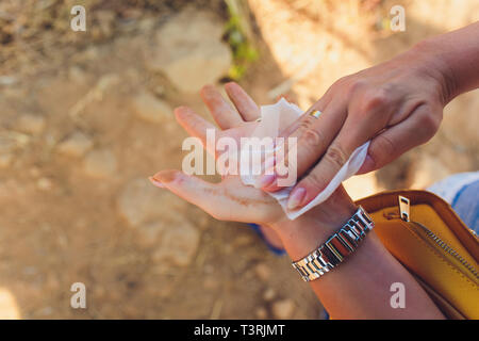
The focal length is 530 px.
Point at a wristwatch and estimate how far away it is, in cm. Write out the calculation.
Position in the image: (335, 247)
Edges: (301, 276), (369, 217)
Span in the image = sqrt((369 - 301)^2 + (276 - 217)^2) = 90 px
Real span: about 7.4 cm
Depth = focal length * real span / span in the image = 530 * 7.4 / 90 = 43.6 cm
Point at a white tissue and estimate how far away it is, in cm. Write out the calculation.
Position in the image: (273, 130)
Edges: (261, 107), (332, 192)
Span in the image = sqrt((332 - 261)^2 + (192 - 107)^2) = 111 px
Real span: about 10.5 cm
Depth = focal length * real span / span in the image = 530 * 10.5 / 111 = 50.1 cm
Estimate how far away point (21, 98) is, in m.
0.707
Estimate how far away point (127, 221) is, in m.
0.700
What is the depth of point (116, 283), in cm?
67.9
